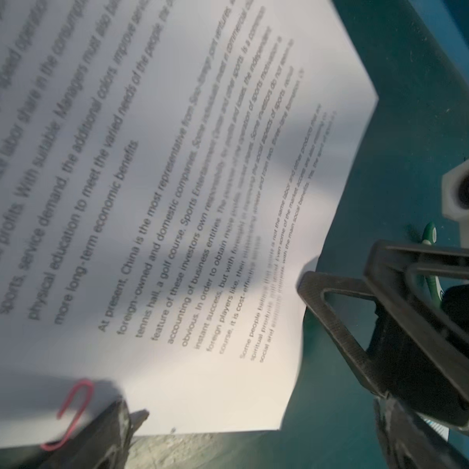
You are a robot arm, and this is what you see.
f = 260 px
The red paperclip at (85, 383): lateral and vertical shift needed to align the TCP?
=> 5.8 centimeters left and 1.2 centimeters up
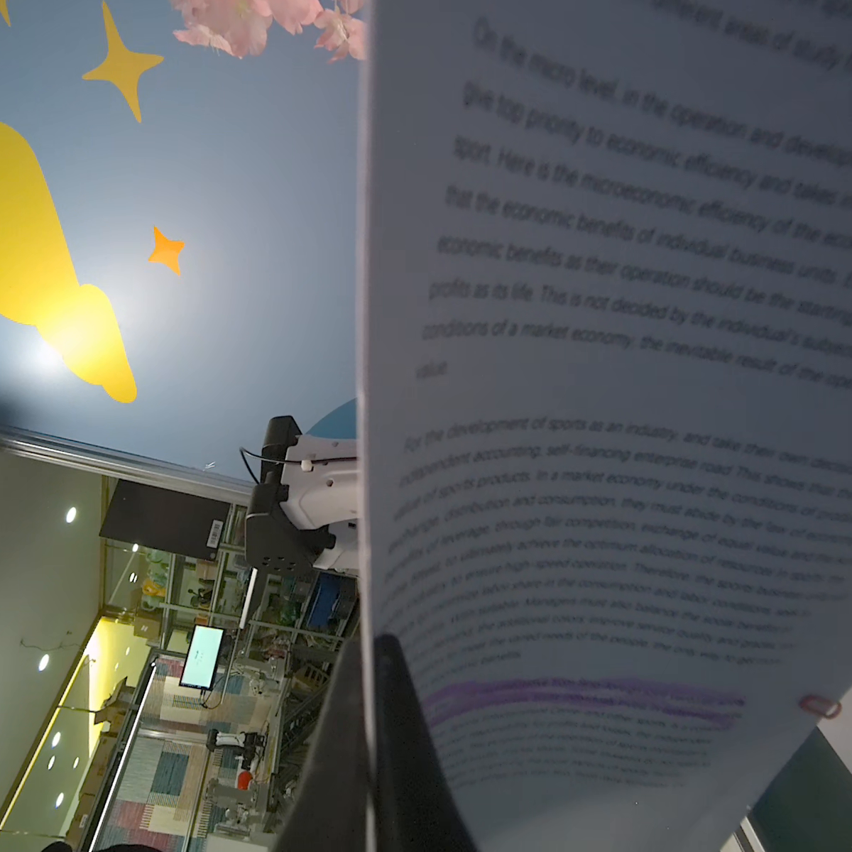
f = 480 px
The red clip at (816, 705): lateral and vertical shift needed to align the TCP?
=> 12.4 centimeters right and 4.1 centimeters down
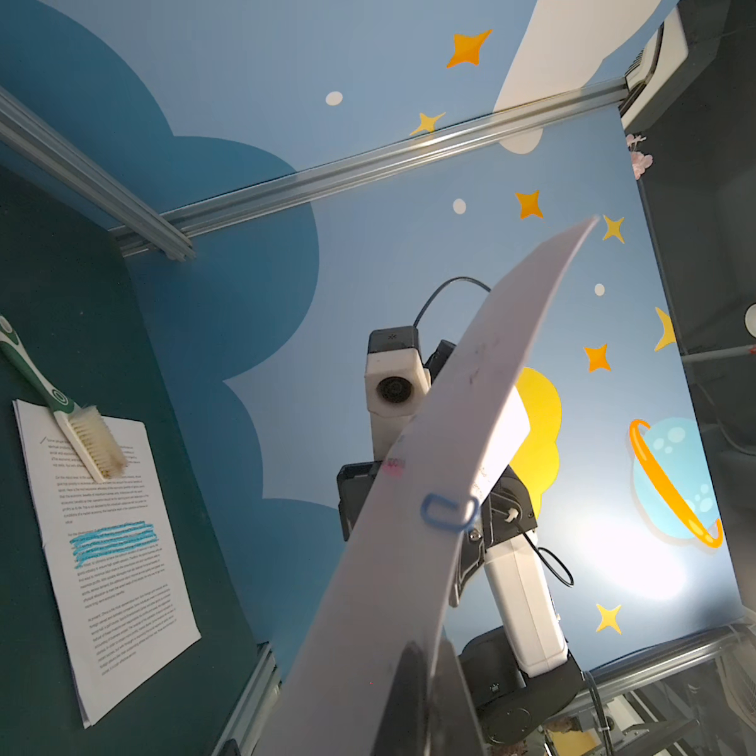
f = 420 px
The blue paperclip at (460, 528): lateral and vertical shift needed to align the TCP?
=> 0.9 centimeters right and 1.7 centimeters up
